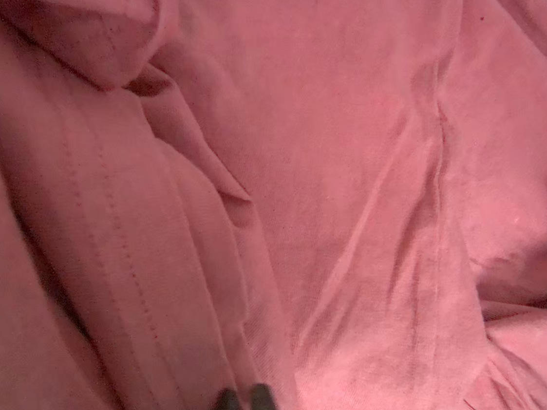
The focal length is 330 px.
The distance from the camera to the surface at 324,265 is 5.1in.
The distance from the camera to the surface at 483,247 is 6.5in.
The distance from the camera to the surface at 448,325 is 5.3in.
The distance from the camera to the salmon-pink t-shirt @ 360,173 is 5.4in.
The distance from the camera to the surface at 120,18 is 3.1in.
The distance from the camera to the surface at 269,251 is 5.0in.
